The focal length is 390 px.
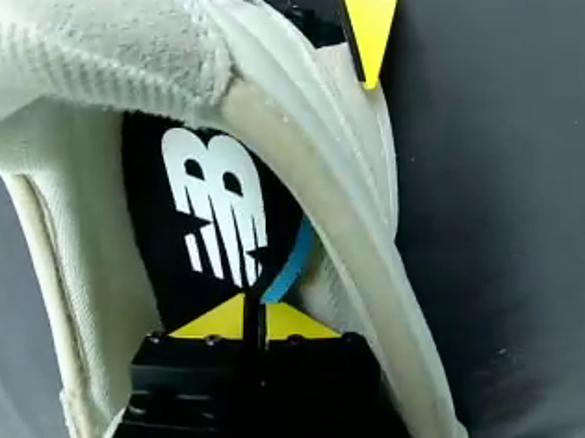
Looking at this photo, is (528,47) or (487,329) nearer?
(528,47)

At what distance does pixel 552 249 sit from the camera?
127mm

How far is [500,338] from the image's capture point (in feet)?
0.46

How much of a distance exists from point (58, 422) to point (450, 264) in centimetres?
28.7

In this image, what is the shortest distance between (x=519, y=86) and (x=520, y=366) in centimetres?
11.6

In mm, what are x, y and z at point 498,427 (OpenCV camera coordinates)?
(101, 106, 152)

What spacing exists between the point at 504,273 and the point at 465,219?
0.03 m

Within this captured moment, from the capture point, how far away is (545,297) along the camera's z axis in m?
0.13

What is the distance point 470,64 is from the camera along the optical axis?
117mm

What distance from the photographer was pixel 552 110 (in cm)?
11.4

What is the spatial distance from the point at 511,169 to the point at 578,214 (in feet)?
0.12

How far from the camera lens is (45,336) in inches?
7.98

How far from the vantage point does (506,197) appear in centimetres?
12.7

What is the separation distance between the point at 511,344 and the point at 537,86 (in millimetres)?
102

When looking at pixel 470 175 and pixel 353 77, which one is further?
pixel 470 175

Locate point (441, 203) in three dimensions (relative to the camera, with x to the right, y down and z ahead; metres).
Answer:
(0.053, -0.004, 0.133)

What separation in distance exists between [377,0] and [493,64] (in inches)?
2.18

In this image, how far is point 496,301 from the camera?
0.14m

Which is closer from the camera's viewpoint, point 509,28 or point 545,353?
point 509,28

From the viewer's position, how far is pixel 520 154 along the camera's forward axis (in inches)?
4.78

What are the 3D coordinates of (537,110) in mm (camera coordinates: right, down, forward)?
(89, -34, 116)
